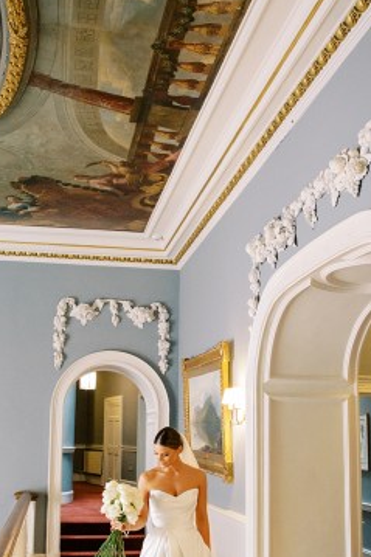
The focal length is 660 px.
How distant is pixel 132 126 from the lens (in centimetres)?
679

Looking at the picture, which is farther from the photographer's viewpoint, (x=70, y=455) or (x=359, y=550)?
(x=70, y=455)

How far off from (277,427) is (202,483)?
171 centimetres

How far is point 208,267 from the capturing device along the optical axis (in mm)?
8538

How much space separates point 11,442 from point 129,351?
225 cm

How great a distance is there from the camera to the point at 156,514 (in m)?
4.44

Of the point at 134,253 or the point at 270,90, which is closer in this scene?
the point at 270,90

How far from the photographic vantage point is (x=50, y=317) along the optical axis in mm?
10057

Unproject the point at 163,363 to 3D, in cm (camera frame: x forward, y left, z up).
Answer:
(1022, 34, -133)

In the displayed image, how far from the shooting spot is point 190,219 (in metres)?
8.83

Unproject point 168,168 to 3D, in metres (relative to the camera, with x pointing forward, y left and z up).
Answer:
(7.84, 0.20, 1.26)

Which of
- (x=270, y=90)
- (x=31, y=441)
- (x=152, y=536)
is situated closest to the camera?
(x=152, y=536)

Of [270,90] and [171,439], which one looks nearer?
[171,439]

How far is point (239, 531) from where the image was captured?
252 inches

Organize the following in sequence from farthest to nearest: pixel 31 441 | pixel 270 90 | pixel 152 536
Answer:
pixel 31 441 > pixel 270 90 > pixel 152 536

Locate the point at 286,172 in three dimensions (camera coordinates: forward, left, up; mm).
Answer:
(5728, -845, 876)

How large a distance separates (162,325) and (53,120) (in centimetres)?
442

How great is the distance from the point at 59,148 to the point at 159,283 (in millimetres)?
3739

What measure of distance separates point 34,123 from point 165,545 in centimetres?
431

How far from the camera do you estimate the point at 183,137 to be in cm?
704

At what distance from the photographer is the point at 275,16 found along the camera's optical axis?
16.1 feet

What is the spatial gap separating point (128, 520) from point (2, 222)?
20.9 ft

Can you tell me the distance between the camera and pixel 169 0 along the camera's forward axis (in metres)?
4.82
